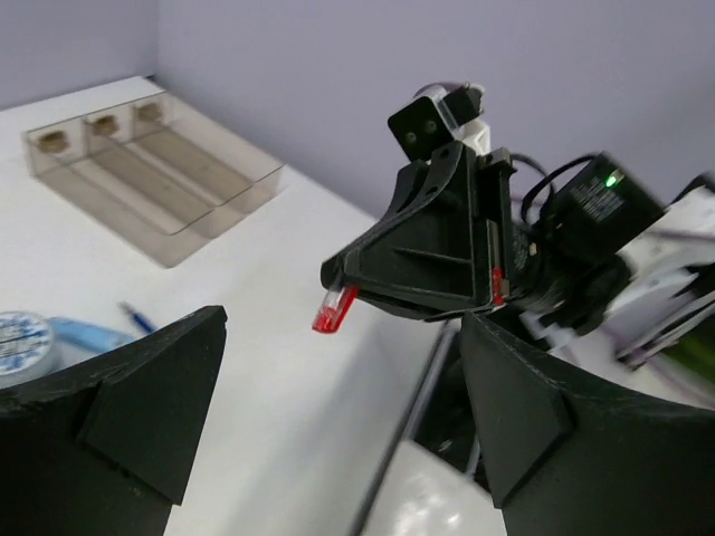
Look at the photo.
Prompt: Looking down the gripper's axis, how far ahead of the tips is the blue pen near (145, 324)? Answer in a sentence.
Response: Ignoring sideways offset, the blue pen near (145, 324) is ahead of the fingertips along the tool axis by 17.2 centimetres.

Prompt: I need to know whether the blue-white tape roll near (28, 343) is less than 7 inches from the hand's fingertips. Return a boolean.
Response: False

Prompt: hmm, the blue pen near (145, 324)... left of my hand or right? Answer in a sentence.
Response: With respect to the fingers, the blue pen near (145, 324) is located on the left.

